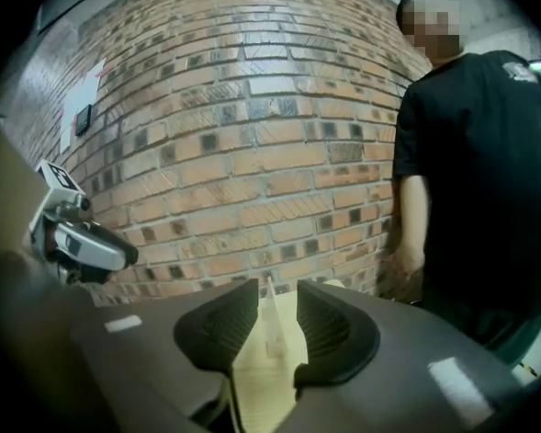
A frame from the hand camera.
**Depth to the spot at (332, 179), please. [centimetres] Reply in plain English.**
In this image, the depth of the spot at (332, 179) is roughly 33.2 cm.

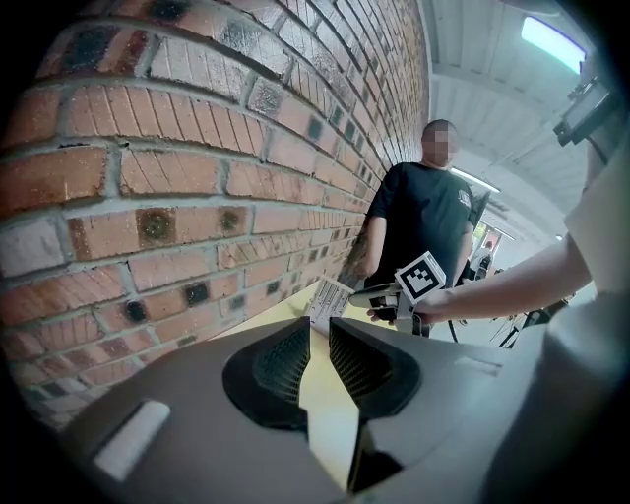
**Depth to the card @ (330, 298), please. [centimetres] Reply in plain English.**
In this image, the depth of the card @ (330, 298) is roughly 35.9 cm.

